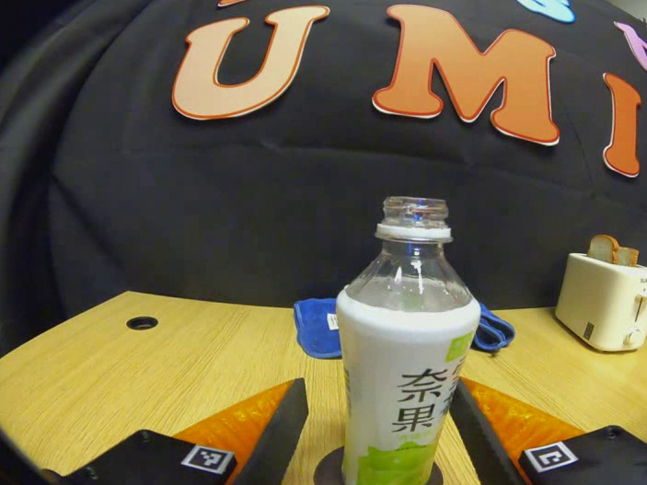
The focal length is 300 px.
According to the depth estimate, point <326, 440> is 20.8 centimeters from the camera.
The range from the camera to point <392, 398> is 10.2 centimeters.
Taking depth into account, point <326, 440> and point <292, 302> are 34.8 centimeters apart.
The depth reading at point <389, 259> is 11.6 centimeters.
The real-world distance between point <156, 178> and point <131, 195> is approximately 8.0 centimeters.
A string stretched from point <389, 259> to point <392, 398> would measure 6.6 centimeters.
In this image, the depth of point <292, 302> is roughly 54.4 centimeters.
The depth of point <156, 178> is 49.7 centimeters.
